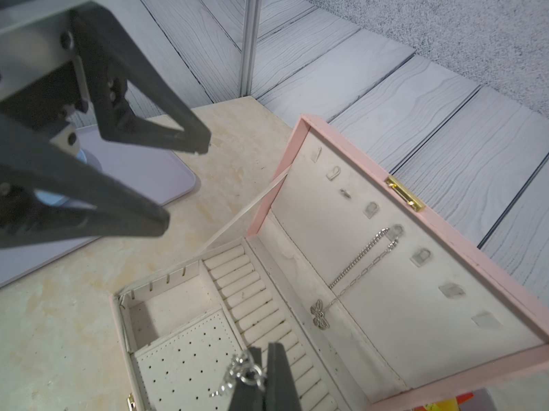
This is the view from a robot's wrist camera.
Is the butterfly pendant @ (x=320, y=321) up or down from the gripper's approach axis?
down

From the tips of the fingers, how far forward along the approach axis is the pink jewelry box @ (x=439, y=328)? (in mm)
58

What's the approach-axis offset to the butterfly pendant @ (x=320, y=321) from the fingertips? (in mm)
121

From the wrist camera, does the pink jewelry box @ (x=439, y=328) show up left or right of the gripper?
right

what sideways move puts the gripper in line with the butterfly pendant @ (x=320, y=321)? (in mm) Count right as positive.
+68

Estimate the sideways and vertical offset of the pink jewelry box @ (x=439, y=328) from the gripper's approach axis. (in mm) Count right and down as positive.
(+134, +58)

